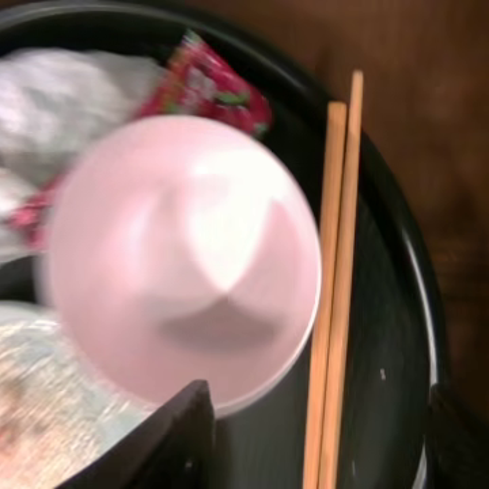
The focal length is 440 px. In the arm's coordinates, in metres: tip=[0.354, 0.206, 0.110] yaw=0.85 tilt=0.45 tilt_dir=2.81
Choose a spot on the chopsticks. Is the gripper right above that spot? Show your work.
Chopsticks: at (336, 272)
Going straight down, the gripper lands at: (357, 312)
Error right in the picture ≈ -0.006 m
Error up in the picture ≈ 0.021 m
Picture right, in the arm's axes = (cos(yaw), sin(yaw)) = (cos(0.85), sin(0.85)) = (0.660, 0.751)
Picture up, in the arm's axes = (-sin(yaw), cos(yaw)) = (-0.751, 0.660)
Move = error right * picture right + error up * picture up = -0.006 * (0.660, 0.751) + 0.021 * (-0.751, 0.660) = (-0.020, 0.009) m
Target = tip + move = (0.354, 0.206) + (-0.020, 0.009) = (0.334, 0.215) m
Length of the move = sqrt((-0.020)^2 + 0.009^2) = 0.022 m
Lined up (within 0.02 m)? 0.022 >= 0.02, so no
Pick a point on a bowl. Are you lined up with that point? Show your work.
Bowl: at (186, 258)
Going straight down, the gripper lands at: (357, 312)
Error right in the picture ≈ -0.086 m
Error up in the picture ≈ 0.025 m
Picture right, in the arm's axes = (cos(yaw), sin(yaw)) = (cos(0.85), sin(0.85)) = (0.660, 0.751)
Picture up, in the arm's axes = (-sin(yaw), cos(yaw)) = (-0.751, 0.660)
Move = error right * picture right + error up * picture up = -0.086 * (0.660, 0.751) + 0.025 * (-0.751, 0.660) = (-0.076, -0.048) m
Target = tip + move = (0.354, 0.206) + (-0.076, -0.048) = (0.278, 0.158) m
Length of the move = sqrt((-0.076)^2 + (-0.048)^2) = 0.090 m
Lined up (within 0.02 m)? 0.090 >= 0.02, so no
